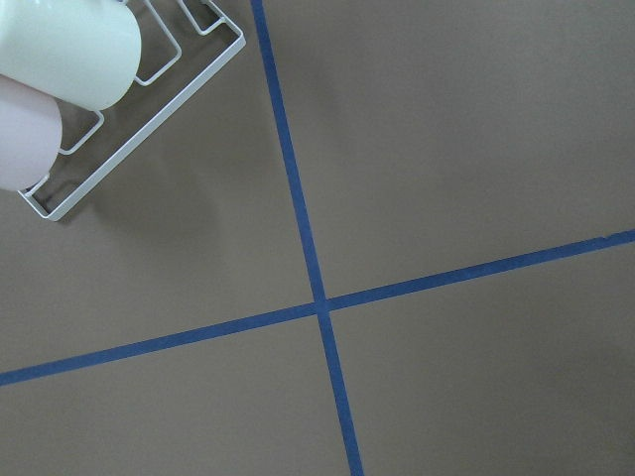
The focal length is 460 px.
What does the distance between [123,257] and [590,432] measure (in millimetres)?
396

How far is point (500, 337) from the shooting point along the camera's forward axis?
364 mm

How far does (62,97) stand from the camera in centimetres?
30.0

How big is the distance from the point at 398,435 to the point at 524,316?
136mm

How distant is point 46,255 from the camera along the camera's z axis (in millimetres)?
389

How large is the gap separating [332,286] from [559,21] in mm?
299

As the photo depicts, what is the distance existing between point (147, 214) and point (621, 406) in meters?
0.408

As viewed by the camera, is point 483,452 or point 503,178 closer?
point 483,452

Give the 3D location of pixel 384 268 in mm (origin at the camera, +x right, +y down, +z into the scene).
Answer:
(54, 22, 375)

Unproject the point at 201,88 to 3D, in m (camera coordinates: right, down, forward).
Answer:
(-0.101, -0.132, 0.401)

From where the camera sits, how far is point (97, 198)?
15.46 inches

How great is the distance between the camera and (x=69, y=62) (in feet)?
0.918

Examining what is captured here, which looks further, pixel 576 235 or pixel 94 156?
pixel 94 156

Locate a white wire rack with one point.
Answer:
[149, 129]

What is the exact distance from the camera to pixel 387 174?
15.15 inches

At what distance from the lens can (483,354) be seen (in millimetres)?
363

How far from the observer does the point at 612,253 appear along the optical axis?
0.368 metres
